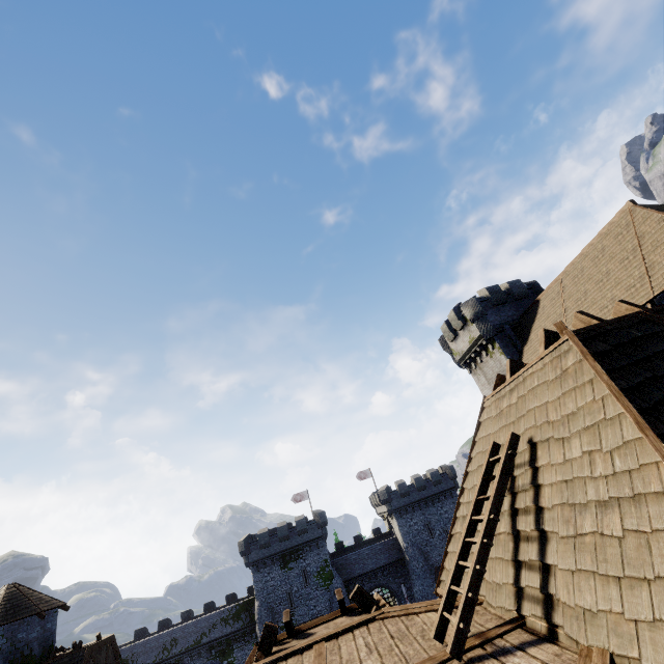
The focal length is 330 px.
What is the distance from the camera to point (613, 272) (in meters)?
18.0

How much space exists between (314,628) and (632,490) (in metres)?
7.29

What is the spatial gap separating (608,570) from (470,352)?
2892cm

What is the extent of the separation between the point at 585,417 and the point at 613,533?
1.30 m

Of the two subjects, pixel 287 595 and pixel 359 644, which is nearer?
pixel 359 644

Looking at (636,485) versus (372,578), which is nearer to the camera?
(636,485)

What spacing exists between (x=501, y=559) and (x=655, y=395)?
3.38 m

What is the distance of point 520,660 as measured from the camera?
358 cm

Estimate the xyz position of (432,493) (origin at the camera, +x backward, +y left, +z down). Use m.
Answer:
(-47.09, -14.20, 22.88)

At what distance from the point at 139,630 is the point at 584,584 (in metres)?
62.0

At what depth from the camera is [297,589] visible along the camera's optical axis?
41500mm

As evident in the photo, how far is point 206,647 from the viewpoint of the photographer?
40.6m

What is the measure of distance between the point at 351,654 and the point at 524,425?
463 centimetres

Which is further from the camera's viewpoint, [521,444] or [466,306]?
[466,306]

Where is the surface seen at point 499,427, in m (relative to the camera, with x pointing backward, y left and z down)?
(-6.41, -3.23, 1.85)

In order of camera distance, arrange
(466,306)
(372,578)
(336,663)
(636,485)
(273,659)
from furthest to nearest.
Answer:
1. (372,578)
2. (466,306)
3. (273,659)
4. (336,663)
5. (636,485)

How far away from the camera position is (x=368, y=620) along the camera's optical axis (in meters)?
6.48

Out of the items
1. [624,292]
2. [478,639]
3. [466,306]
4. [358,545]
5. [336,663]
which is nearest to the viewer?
[478,639]

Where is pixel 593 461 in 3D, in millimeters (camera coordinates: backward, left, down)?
(-3832, -3024, 1491)

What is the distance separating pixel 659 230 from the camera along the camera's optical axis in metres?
15.6

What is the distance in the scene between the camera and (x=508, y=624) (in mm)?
4348

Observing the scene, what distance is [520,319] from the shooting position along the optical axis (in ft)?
91.4

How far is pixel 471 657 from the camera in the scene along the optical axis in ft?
13.1
